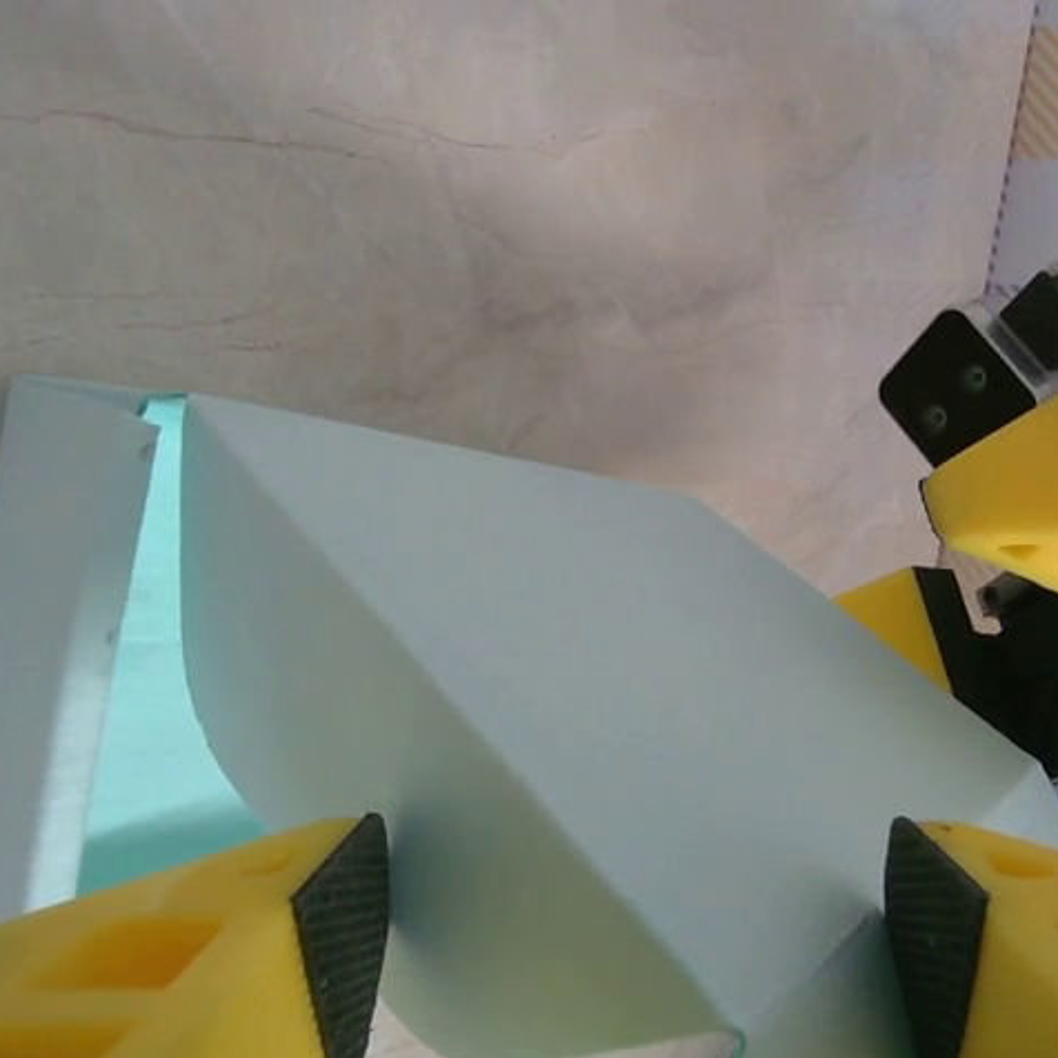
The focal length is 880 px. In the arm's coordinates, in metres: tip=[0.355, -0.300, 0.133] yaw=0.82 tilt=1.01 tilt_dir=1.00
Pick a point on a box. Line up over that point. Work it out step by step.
Box: pixel (601, 712)
Going straight down, the gripper lands at: (639, 866)
Error right in the picture ≈ 0.011 m, after correcting for the viewing angle (in raw pixels, the point is left of the landing spot)
Error up in the picture ≈ 0.009 m
Picture right, in the arm's axes = (cos(yaw), sin(yaw)) = (cos(0.82), sin(0.82)) = (0.682, 0.731)
Picture up, in the arm's axes = (-sin(yaw), cos(yaw)) = (-0.731, 0.682)
Move = error right × picture right + error up × picture up = 0.011 × (0.682, 0.731) + 0.009 × (-0.731, 0.682) = (0.001, 0.014) m
New position = tip + move = (0.355, -0.300) + (0.001, 0.014) = (0.356, -0.286) m
Distance to move = √(0.001² + 0.014²) = 0.014 m
Already lined up (within 0.02 m)? 0.014 < 0.02, so yes
